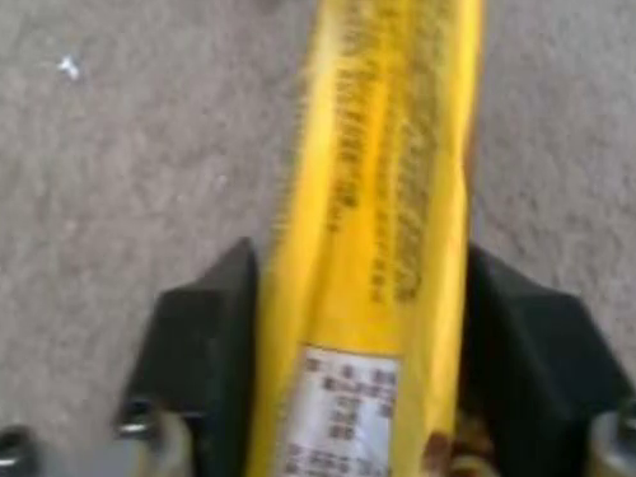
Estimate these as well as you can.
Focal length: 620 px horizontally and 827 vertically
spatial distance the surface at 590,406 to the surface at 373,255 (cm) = 4.0
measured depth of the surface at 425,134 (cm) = 11.1
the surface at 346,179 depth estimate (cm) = 11.1
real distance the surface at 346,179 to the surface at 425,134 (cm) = 1.5
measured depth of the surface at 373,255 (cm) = 10.7
